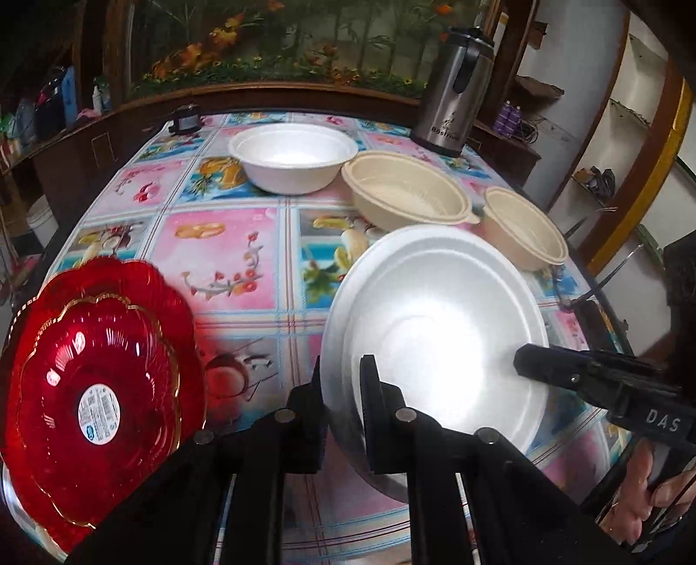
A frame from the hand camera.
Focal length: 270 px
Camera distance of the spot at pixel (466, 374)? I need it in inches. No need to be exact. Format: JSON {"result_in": 6}
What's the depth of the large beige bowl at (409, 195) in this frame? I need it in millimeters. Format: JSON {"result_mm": 325}
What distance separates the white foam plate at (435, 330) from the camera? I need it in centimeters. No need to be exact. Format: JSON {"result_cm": 15}
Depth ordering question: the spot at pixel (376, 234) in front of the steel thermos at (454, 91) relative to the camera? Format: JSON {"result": true}
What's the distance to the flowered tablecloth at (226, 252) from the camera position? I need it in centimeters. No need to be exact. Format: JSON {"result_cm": 22}
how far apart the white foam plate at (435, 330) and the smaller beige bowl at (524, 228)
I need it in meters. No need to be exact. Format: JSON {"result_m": 0.32}
